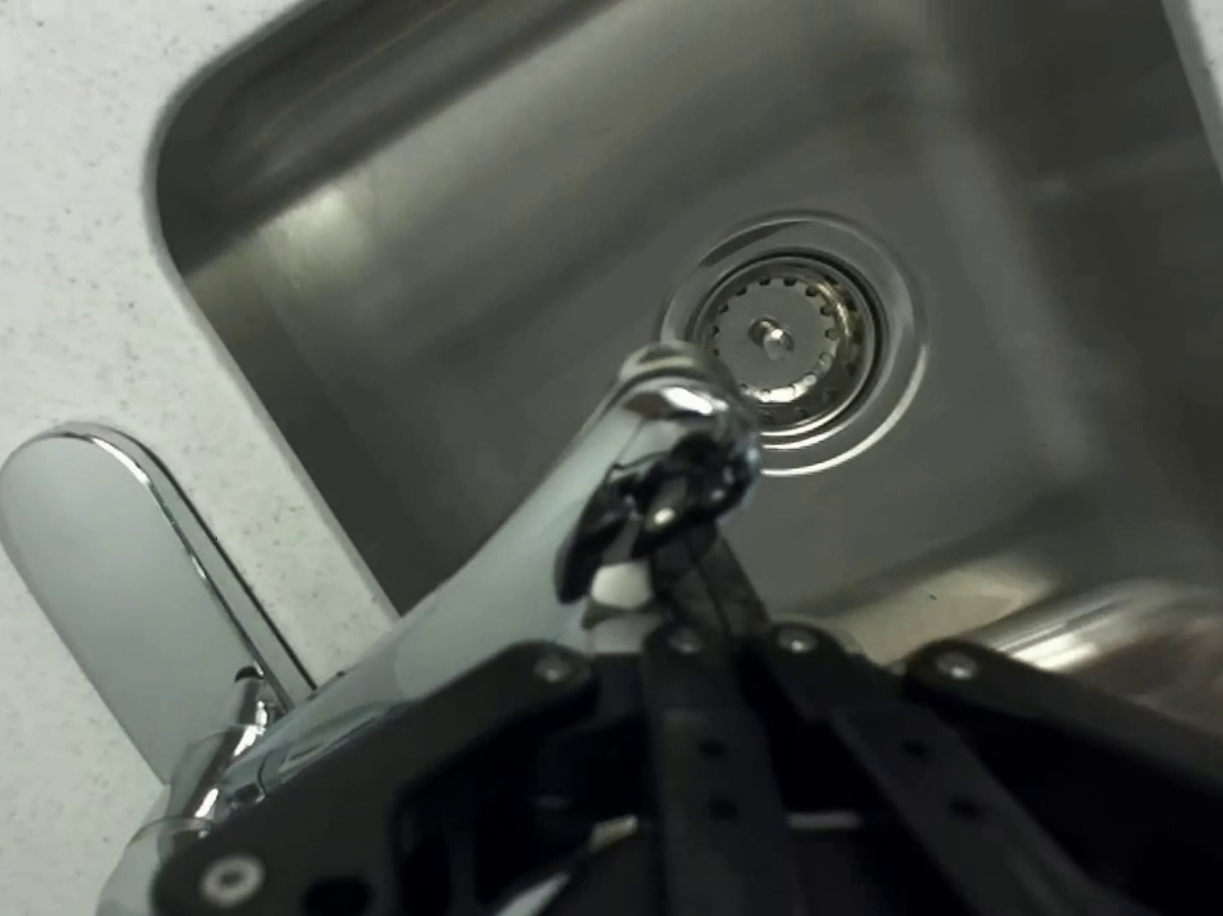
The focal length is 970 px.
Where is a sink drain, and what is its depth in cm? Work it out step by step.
Pixel: (793, 300)
Opposite edges: (731, 238), (881, 433)
Size in pixels = sqrt((881 - 731)^2 + (433 - 238)^2) = 246 px
True size: about 11.5 cm
Distance = focal length * true size / size in pixels = 970 * 11.5 / 246 = 45.3 cm
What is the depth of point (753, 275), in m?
0.43
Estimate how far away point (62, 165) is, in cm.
27.6
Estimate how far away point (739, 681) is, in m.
0.12
